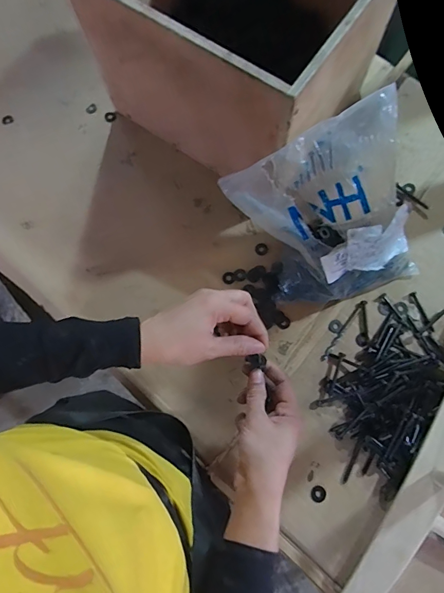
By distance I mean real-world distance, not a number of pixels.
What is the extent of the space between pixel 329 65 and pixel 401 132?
0.283 meters

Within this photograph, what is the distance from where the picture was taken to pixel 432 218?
1.970 ft

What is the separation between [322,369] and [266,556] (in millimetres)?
270

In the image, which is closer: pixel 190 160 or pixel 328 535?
pixel 328 535

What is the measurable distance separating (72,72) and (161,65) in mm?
268

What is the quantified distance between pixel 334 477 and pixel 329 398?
10.1 centimetres

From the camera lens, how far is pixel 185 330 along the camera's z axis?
0.385 m

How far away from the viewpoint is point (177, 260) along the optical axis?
0.603 m

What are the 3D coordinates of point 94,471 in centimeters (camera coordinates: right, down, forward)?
(-8.9, 12.2, 27.5)

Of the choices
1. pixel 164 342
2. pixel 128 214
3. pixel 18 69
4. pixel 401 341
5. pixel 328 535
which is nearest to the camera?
pixel 164 342

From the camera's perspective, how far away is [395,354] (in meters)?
0.543

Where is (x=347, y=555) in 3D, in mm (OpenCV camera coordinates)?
(157, 324, 492)

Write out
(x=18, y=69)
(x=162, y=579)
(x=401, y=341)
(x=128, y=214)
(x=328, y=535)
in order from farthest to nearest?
1. (x=18, y=69)
2. (x=128, y=214)
3. (x=401, y=341)
4. (x=328, y=535)
5. (x=162, y=579)

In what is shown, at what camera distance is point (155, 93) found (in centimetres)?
56.1

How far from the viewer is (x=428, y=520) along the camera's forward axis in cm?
45.9

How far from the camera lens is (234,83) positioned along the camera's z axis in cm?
42.6

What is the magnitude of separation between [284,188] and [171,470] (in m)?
0.347

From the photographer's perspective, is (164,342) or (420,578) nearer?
(164,342)

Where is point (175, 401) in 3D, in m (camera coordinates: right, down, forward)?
(-0.065, 0.146, 0.545)

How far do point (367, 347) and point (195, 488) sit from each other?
30.4cm

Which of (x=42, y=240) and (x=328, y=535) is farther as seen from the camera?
(x=42, y=240)

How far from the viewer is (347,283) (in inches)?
20.85

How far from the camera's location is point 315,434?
53.1 cm
